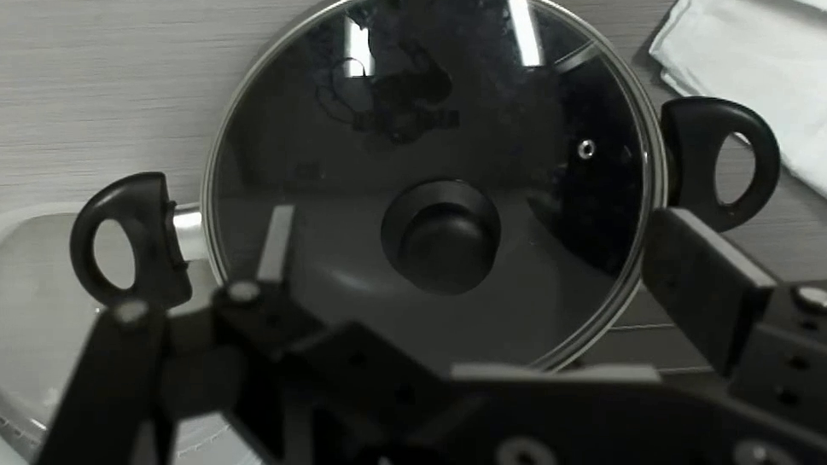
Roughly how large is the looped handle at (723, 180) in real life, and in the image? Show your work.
Actual span ≈ 7.2 cm
Opposite edges: (715, 98), (729, 229)
Span in pixels = √((729 - 715)² + (229 - 98)²) = 132 px
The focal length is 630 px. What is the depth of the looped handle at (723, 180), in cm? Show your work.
Depth = focal length × actual span / span in pixels = 630 × 7.2 / 132 = 34.4 cm
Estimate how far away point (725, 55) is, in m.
0.42
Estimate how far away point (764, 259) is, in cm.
47.3
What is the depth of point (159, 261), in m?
0.35
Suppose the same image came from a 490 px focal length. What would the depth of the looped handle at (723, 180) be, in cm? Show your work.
Depth = focal length × actual span / span in pixels = 490 × 7.2 / 132 = 26.7 cm
